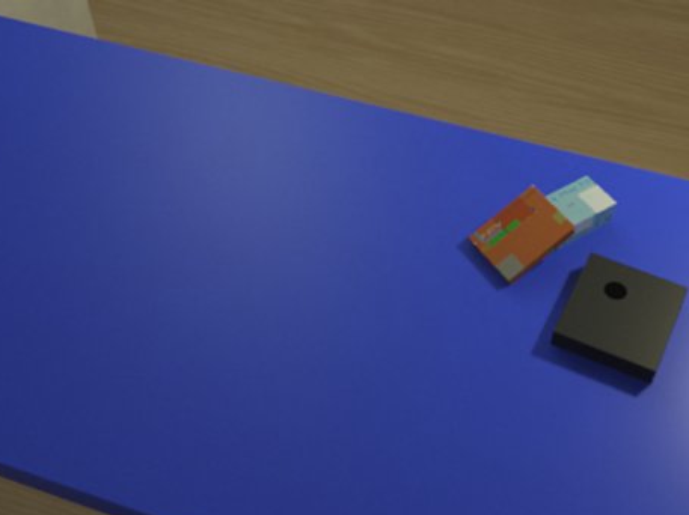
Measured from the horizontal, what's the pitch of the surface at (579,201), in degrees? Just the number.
0
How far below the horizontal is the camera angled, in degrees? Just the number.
51
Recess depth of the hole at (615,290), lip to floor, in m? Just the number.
0.014
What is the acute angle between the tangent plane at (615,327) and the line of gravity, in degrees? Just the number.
90
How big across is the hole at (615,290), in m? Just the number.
0.022
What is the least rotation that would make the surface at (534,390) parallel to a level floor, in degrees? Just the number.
0
